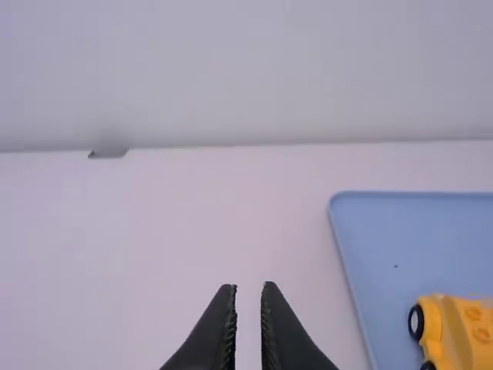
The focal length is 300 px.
The straight-line distance between the gripper tips and the yellow wheeled build is 20.4 cm.
